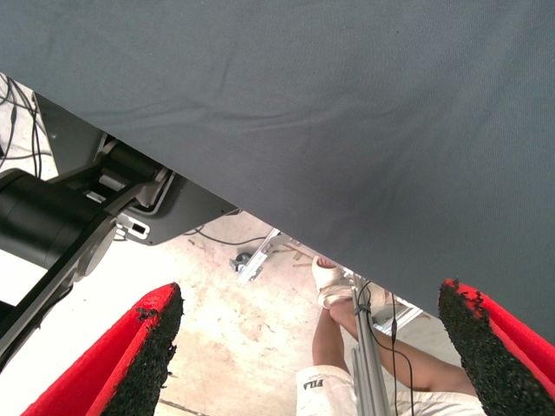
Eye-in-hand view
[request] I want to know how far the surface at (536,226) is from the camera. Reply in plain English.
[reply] Its depth is about 30.2 centimeters.
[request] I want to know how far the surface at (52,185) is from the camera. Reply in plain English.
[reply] Its depth is about 54.5 centimeters.
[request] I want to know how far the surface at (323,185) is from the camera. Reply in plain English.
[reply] Its depth is about 29.2 centimeters.
